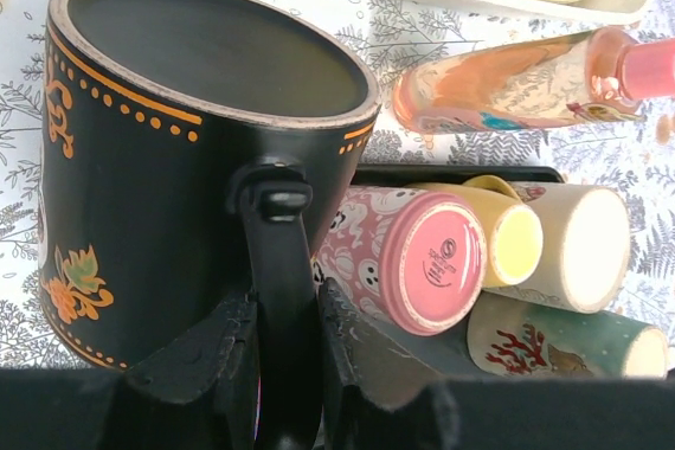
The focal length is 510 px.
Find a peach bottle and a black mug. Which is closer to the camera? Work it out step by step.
Peach bottle: pixel (574, 78), depth ≈ 28.6 cm
Black mug: pixel (222, 75), depth ≈ 14.3 cm
Comparison: 14.3 < 28.6
Closer: black mug
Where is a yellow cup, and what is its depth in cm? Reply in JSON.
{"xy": [508, 219], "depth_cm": 34.5}
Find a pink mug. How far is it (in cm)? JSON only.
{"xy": [403, 249], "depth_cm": 27.7}
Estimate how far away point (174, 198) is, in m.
0.13
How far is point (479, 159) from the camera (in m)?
0.48
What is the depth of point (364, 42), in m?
0.40
